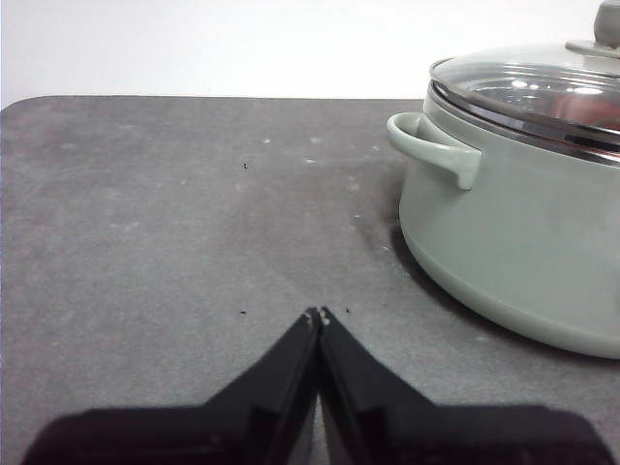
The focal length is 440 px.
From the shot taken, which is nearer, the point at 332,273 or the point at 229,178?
the point at 332,273

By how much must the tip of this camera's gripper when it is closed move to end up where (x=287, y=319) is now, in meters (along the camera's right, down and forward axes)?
(-0.020, 0.032, 0.169)

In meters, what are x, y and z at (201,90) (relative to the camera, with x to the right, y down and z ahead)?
(-0.195, -0.242, 0.748)

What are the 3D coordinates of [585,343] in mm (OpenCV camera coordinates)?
(156, 64, 256)

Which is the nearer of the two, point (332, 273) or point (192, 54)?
point (332, 273)

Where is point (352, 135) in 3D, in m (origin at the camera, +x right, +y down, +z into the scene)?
(0.049, -0.138, 0.618)

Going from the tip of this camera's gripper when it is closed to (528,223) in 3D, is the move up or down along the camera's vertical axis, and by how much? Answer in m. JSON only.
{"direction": "up", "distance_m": 0.032}

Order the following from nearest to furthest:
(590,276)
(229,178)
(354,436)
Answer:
(354,436), (590,276), (229,178)

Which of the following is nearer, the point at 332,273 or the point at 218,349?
the point at 218,349

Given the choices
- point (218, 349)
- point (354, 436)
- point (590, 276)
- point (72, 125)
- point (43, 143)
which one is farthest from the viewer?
point (72, 125)

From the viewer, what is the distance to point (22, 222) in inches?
15.24

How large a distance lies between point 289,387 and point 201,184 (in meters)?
0.409

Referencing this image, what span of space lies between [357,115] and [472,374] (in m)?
0.512

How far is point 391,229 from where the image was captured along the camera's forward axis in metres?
0.408

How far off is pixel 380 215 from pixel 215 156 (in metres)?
0.224

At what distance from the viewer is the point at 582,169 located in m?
0.216

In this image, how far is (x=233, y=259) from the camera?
14.02 inches

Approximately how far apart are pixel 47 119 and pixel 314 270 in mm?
495

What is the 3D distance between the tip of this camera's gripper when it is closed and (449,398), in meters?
0.158

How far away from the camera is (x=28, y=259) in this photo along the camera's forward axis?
343mm

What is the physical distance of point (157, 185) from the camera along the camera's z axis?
460 mm

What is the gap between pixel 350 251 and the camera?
37.4 centimetres

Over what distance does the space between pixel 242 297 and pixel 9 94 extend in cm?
63.4

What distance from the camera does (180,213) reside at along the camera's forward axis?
414 millimetres

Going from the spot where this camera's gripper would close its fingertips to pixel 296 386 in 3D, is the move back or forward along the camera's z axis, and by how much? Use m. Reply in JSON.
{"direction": "back", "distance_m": 0.042}

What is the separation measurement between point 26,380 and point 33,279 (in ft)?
0.319

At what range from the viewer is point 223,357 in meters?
0.270
